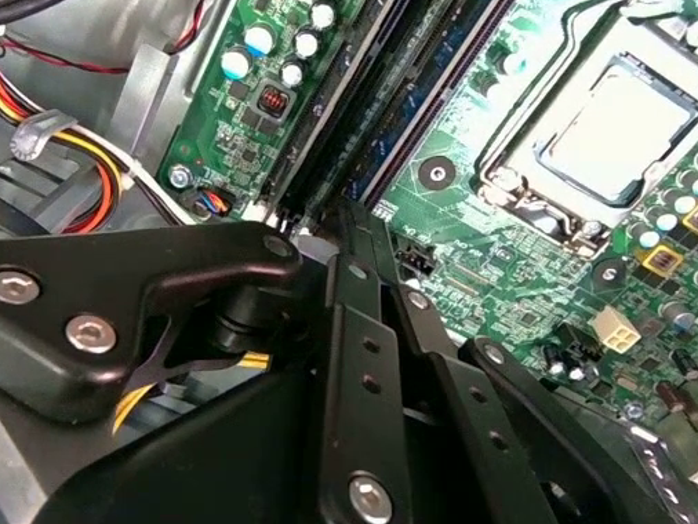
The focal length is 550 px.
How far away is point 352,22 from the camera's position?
15.0 cm

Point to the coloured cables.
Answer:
(90, 148)

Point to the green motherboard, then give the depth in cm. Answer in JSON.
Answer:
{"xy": [494, 265], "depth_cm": 20.0}

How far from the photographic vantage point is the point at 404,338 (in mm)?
116

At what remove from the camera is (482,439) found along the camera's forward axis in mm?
85

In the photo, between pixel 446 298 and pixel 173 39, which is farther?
pixel 446 298

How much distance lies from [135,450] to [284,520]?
20mm

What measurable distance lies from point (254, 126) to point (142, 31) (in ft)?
0.156

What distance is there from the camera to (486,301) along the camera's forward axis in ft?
0.681

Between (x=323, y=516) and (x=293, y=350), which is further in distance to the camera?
(x=293, y=350)

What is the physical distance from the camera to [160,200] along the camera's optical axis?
0.563 feet

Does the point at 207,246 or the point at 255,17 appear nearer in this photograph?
the point at 207,246

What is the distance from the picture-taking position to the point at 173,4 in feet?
0.548

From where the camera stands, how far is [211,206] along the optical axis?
176mm

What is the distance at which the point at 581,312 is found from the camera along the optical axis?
21.1cm

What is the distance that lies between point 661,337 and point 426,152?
121mm

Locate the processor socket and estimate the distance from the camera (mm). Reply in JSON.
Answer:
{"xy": [618, 127], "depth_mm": 170}

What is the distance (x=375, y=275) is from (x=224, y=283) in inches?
1.53

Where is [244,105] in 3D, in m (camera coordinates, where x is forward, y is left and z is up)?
(0.169, 0.032, 0.049)

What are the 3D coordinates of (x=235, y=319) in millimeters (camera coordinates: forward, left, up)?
(110, 23, -12)
